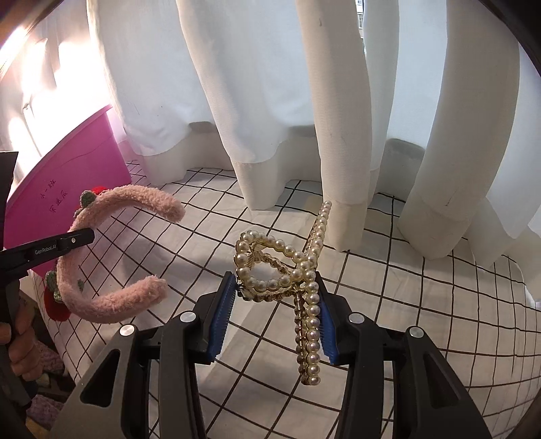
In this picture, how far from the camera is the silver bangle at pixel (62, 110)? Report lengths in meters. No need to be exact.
not in view
Locate the white black-gridded cloth with one point.
(405, 304)
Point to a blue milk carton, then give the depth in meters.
not found
Quick one: depth of the checked cloth desk at pixel (422, 321)? Report lengths in meters. No need to be exact.
0.15 meters
